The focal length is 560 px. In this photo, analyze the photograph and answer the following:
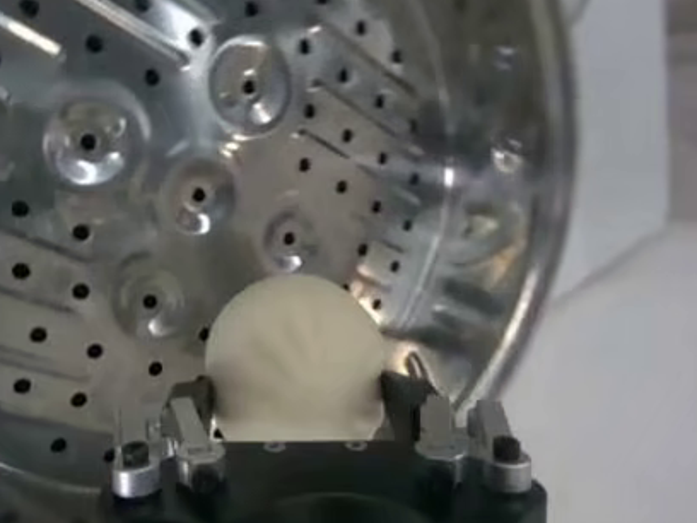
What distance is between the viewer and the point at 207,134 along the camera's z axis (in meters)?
0.234

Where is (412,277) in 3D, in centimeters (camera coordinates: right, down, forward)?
(3.4, 0.9, 31.4)

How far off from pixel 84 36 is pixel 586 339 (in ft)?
1.782

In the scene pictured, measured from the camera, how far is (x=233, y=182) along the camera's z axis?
24.5 centimetres

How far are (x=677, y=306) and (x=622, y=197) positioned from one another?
13.0 centimetres

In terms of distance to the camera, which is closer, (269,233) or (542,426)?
(269,233)

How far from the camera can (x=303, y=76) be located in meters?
0.254

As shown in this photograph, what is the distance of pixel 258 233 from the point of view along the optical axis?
25.8 cm

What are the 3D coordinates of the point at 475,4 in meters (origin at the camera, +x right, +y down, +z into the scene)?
(0.055, -0.112, 0.253)

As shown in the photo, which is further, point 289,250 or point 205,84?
point 289,250

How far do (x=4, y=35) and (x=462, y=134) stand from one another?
21.3 cm

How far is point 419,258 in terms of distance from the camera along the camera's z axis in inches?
12.37

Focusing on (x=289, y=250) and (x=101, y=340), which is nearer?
(x=101, y=340)

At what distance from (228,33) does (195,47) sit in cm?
1.6

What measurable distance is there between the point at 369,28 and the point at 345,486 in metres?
0.208

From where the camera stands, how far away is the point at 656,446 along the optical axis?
1.559ft

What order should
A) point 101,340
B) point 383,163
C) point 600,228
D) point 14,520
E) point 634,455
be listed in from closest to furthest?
point 14,520 < point 101,340 < point 383,163 < point 634,455 < point 600,228

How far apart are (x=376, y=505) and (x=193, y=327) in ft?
0.459

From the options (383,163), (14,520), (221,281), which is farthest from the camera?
(383,163)

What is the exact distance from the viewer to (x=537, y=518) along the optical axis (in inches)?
5.82

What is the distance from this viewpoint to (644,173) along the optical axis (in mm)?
670

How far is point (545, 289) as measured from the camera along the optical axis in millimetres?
276

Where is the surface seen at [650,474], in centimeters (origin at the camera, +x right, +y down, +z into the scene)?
(22.7, 16.2, 45.8)
